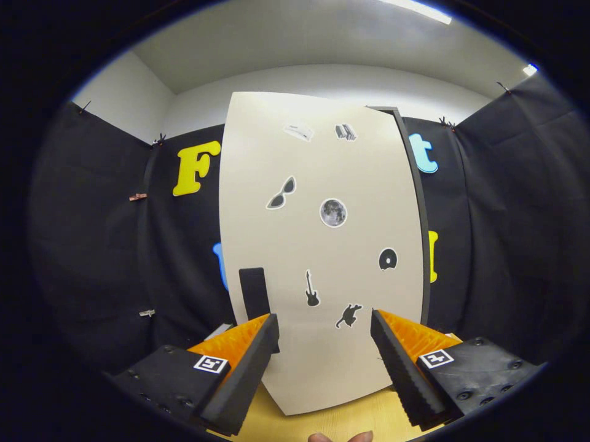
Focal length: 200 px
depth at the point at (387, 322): 4.4 inches
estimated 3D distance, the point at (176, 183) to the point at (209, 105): 24.8 inches
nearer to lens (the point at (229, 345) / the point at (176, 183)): the point at (229, 345)
